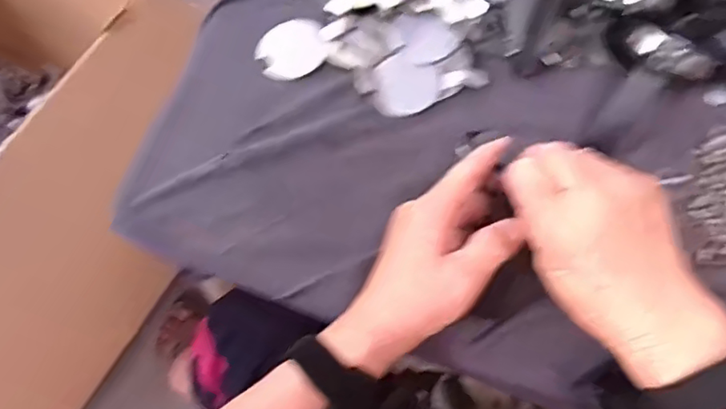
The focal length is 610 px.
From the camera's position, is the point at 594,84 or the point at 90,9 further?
the point at 90,9

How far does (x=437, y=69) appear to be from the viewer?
482 millimetres

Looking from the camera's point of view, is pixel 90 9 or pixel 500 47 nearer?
pixel 500 47

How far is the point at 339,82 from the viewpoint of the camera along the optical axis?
1.603ft

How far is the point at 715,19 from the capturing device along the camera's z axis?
0.482m

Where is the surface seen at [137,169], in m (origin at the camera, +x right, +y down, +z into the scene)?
(-0.174, -0.027, 0.461)

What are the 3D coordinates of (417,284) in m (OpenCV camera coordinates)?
(0.031, 0.045, 0.346)

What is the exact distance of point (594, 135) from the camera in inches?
17.76

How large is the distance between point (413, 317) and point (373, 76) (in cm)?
22.0

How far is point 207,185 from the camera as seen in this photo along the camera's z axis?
440 millimetres

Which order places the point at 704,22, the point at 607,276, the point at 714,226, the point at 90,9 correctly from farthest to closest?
the point at 90,9 > the point at 704,22 > the point at 714,226 > the point at 607,276

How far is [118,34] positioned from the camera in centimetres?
67.5

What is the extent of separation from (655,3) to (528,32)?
97 millimetres

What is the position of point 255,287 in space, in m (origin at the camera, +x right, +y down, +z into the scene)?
(-0.074, 0.057, 0.415)

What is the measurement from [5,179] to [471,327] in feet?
1.640

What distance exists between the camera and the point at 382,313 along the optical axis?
0.347 meters

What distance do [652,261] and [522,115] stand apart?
7.33 inches

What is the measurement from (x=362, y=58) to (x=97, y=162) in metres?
0.375

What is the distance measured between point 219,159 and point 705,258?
34.7 cm

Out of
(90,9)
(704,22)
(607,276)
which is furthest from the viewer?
(90,9)

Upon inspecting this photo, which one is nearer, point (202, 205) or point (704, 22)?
point (202, 205)

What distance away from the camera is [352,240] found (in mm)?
424

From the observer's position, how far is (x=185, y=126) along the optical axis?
46.9cm
